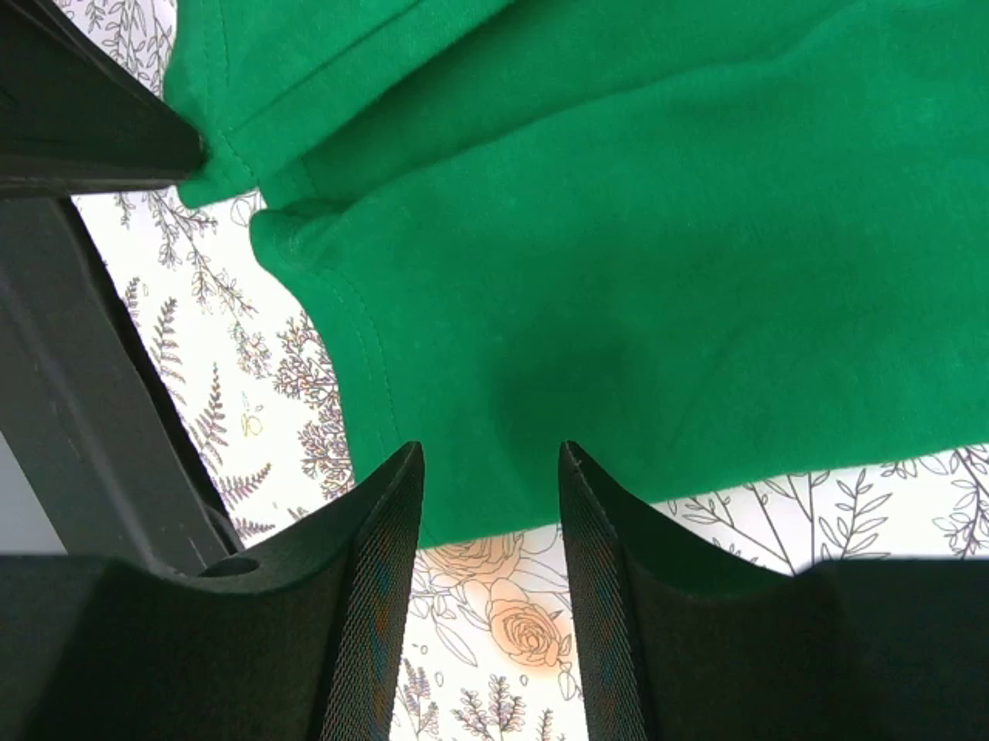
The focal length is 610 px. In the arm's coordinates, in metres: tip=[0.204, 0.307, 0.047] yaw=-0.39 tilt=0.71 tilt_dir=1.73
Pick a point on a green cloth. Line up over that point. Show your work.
Green cloth: at (674, 235)
Going straight down, the gripper lands at: (529, 420)
Error right in the image ≈ 0.037 m
Error up in the image ≈ 0.052 m
Image right, in the arm's axes = (cos(yaw), sin(yaw)) = (cos(-0.39), sin(-0.39)) = (0.925, -0.380)
Image up, in the arm's axes = (-sin(yaw), cos(yaw)) = (0.380, 0.925)
Move = error right · image right + error up · image up = 0.037 · (0.925, -0.380) + 0.052 · (0.380, 0.925) = (0.054, 0.034) m
Goal = tip + move = (0.204, 0.307) + (0.054, 0.034) = (0.258, 0.341) m
Distance to move = √(0.054² + 0.034²) = 0.064 m
Already lined up (within 0.02 m)? 0.064 ≥ 0.02, so no
